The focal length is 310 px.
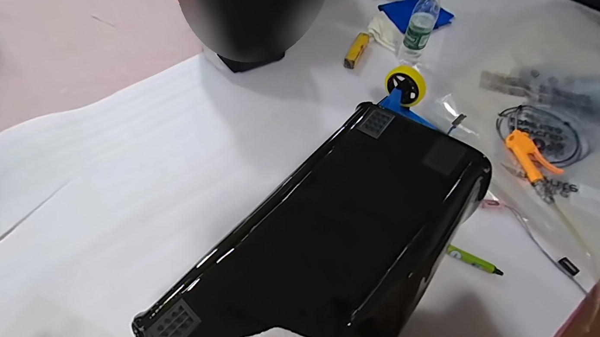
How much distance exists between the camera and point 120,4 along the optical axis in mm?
1102

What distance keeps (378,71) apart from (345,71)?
9.0cm

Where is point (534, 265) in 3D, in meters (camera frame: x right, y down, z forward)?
(0.477, 0.198, 0.640)

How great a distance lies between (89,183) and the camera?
2.449 ft

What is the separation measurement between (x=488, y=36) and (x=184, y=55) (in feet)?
3.678

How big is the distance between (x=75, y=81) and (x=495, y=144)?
44.99 inches

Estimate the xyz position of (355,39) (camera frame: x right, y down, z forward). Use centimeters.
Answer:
(16.7, -38.6, 93.7)

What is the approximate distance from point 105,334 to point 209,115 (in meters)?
0.534

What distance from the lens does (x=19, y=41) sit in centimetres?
101.2

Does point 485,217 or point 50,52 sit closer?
point 485,217

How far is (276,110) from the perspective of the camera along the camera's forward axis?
81.2 centimetres

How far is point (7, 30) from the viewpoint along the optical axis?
1050 millimetres

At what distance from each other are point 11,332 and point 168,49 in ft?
2.546

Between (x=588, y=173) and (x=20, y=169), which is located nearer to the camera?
(x=20, y=169)

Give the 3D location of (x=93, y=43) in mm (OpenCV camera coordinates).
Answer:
(-655, -395, 996)

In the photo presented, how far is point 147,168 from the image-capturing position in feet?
2.572

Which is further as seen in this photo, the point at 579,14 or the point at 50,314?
the point at 579,14

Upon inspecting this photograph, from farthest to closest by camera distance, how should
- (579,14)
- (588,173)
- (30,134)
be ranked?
(579,14)
(588,173)
(30,134)

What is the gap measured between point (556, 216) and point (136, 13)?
1.326 meters

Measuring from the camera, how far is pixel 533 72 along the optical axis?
92.5cm

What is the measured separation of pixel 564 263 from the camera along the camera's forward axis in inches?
25.08

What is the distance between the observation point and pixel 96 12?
3.559 feet

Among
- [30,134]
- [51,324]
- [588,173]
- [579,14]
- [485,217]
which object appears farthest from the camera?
[579,14]
